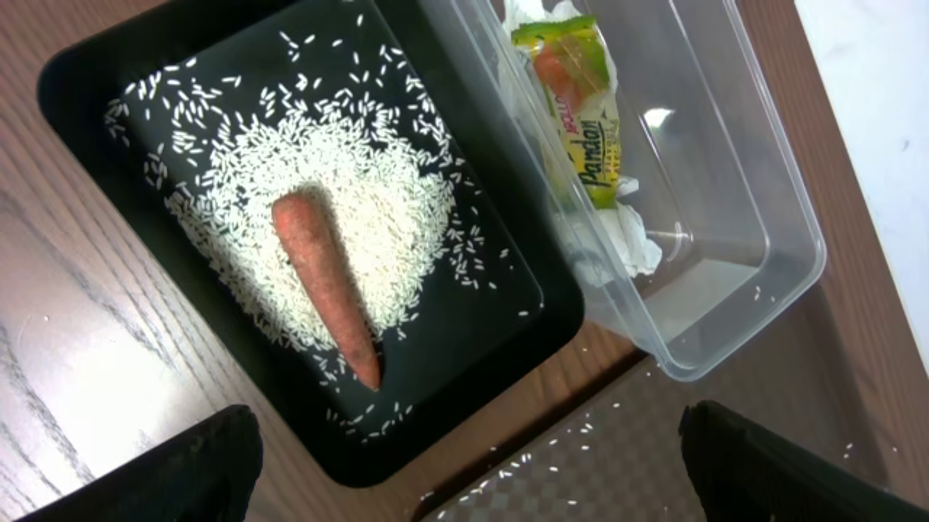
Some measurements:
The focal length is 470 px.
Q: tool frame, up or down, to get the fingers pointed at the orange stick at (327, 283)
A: In the gripper's own frame, the vertical direction toward the orange stick at (327, 283) is down.
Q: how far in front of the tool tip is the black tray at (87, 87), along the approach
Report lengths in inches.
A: 7.2 in or so.
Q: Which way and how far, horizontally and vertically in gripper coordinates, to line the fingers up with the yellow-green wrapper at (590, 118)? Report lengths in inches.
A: To center the yellow-green wrapper at (590, 118) on the tool axis, the gripper moves 3.0 in right and 1.0 in up.
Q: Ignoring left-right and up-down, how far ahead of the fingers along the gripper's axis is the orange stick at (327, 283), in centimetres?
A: 16.4 cm forward.
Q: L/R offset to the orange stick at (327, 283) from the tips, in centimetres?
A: 7.9 cm left to line up with the orange stick at (327, 283).
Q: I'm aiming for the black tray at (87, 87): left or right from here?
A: The answer is left.
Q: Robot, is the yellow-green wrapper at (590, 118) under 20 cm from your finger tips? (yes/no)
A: No
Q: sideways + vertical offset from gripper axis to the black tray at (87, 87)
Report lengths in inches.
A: To line the gripper up with the black tray at (87, 87) in its own frame, it should move 7.6 in left and 1.9 in up.
